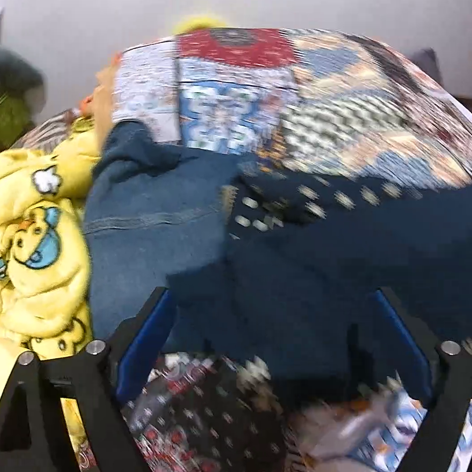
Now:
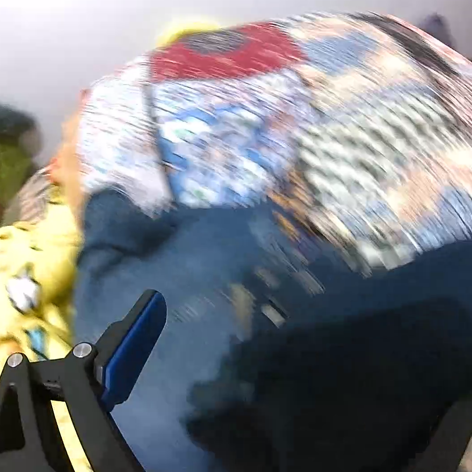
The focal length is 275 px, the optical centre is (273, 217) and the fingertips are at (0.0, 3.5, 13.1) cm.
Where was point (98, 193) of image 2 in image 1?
[125, 122]
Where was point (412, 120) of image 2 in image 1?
[370, 111]
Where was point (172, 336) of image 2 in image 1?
[165, 233]
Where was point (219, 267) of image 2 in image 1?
[209, 190]
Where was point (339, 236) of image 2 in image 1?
[301, 171]
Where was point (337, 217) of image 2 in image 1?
[302, 162]
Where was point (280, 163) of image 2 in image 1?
[266, 127]
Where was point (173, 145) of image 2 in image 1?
[190, 103]
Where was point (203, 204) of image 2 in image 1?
[203, 149]
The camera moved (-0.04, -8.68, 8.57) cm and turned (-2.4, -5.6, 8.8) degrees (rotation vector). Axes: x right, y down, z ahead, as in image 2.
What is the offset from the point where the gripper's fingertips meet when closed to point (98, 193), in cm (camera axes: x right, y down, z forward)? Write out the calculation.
Same point in image 1: (125, 122)
Lens distortion: too large to triangulate
Depth by eye ≈ 24.8 cm
Right of the camera ≈ -18.5 cm
Down from the camera ≈ -2.5 cm
From the fingertips = (right, down, depth) - fingertips = (-18.5, -2.5, 24.8) - (0.0, 3.5, 13.1) = (-18.5, -6.0, 11.7) cm
If I closed now, would that point be between the fingertips? no
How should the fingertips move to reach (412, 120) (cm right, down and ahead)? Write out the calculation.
Same point in image 1: (370, 111)
Lens distortion: too large to triangulate
Depth by eye ≈ 25.7 cm
Right of the camera ≈ 15.0 cm
Down from the camera ≈ -10.5 cm
From the fingertips = (right, down, depth) - fingertips = (15.0, -10.5, 25.7) - (0.0, 3.5, 13.1) = (15.0, -14.0, 12.6) cm
If I closed now, would that point be between the fingertips? no
